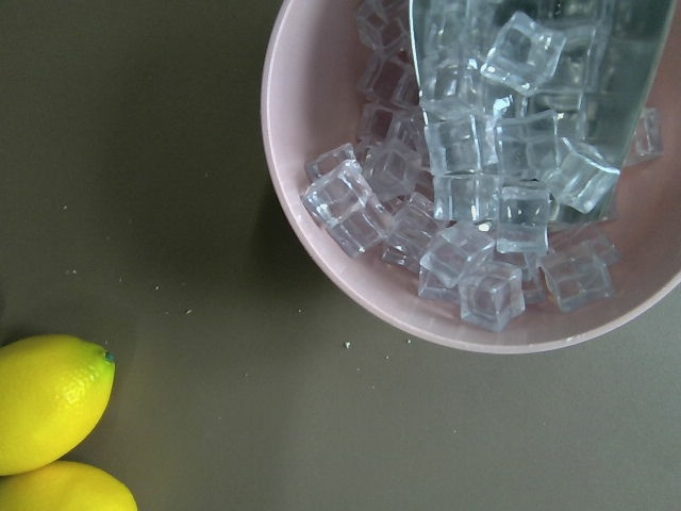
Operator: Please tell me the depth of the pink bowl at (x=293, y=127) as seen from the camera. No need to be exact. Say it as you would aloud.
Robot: twenty-three centimetres
